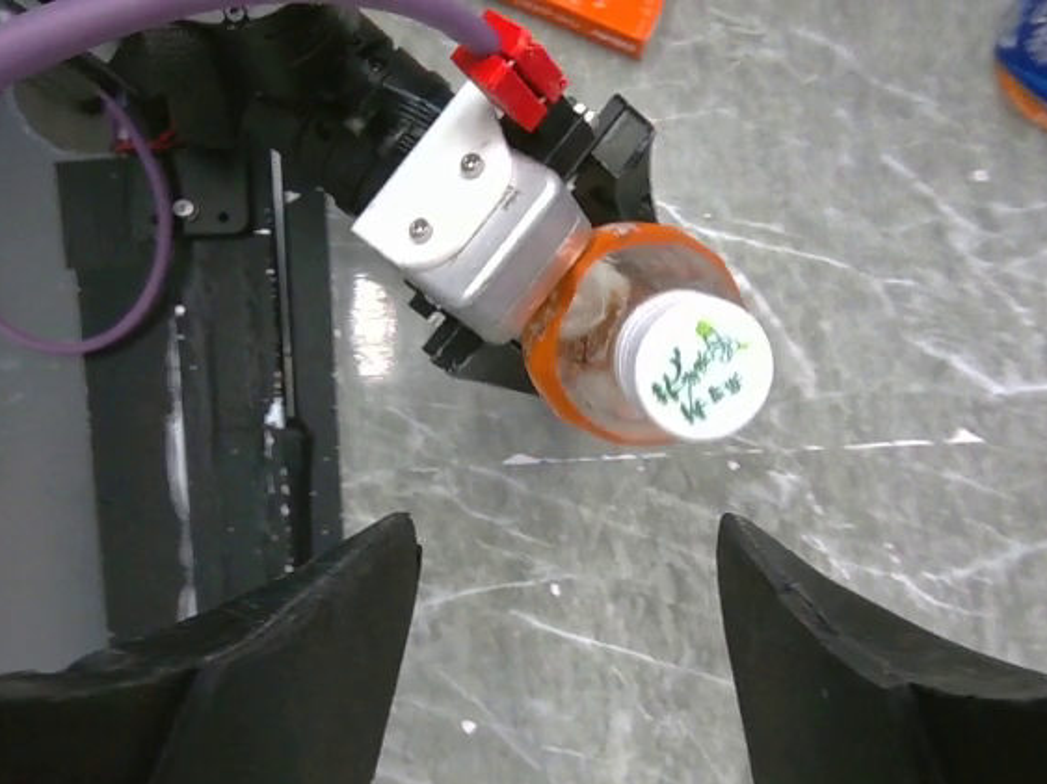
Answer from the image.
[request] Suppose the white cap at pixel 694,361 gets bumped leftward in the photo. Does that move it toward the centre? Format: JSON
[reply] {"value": "yes"}
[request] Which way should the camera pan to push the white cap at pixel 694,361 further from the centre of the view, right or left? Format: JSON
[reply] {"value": "left"}
